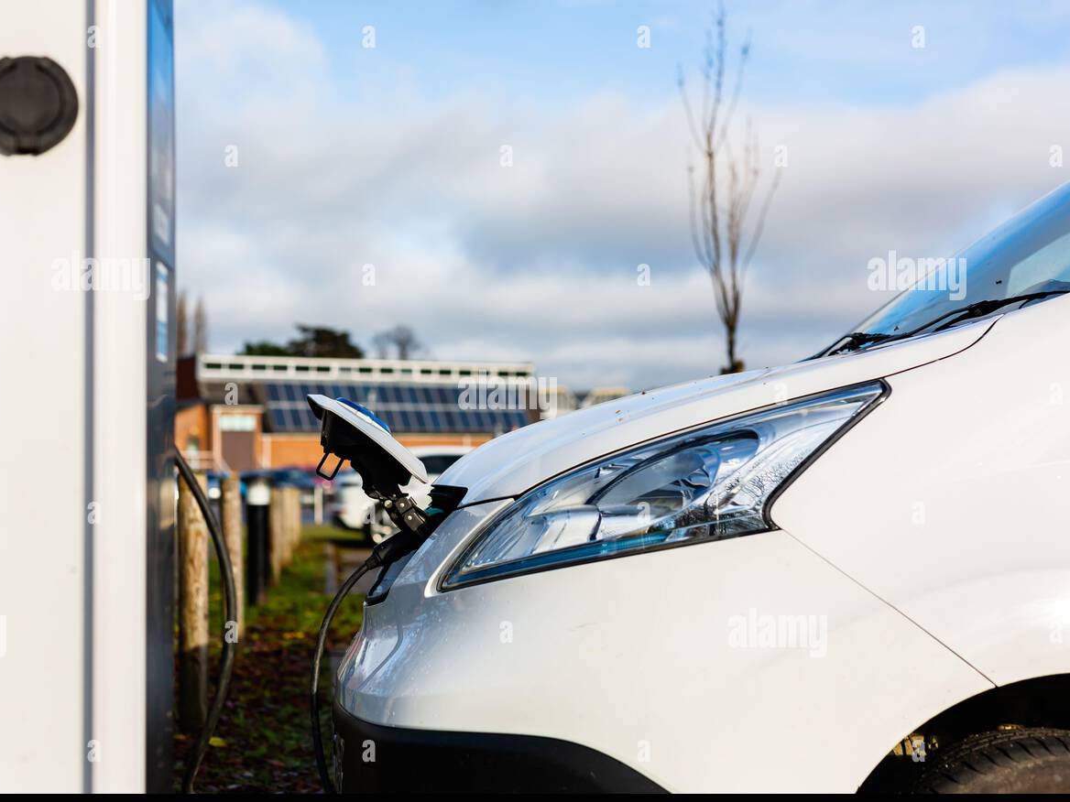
The z-distance from the camera to the black charging cable at (x=232, y=620) is 2.2m.
The car headlight at (x=663, y=490) is at a depth of 2.0m.
The camera's distance to the car hood at (x=681, y=411) comes out to 2.1m.
